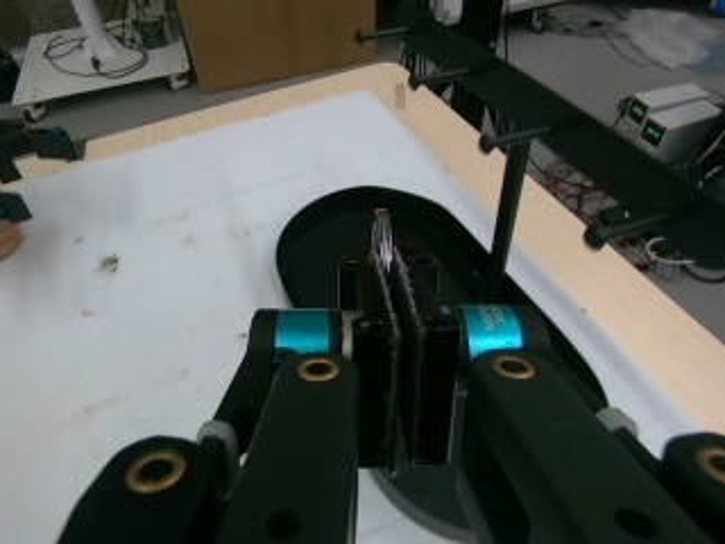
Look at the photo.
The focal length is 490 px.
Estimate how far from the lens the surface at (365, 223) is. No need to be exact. approximately 18 inches
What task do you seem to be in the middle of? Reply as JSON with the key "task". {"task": "holding a small shiny object in the gripper near a black rack with pegs, perhaps to hang it up"}
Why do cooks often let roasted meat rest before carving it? Resting helps the meat hold on to its juices when it is cut.
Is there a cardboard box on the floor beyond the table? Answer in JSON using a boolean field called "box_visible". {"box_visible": true}
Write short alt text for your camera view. Black robot gripper over a white-covered table
